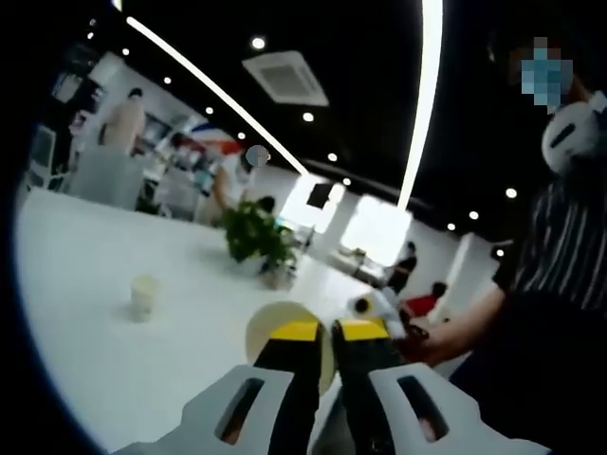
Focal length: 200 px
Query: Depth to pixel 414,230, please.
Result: Around 17.3 feet
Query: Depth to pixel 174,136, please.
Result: Around 11.1 feet
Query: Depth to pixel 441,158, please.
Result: Around 9.1 feet
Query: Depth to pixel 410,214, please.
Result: Around 17.7 feet
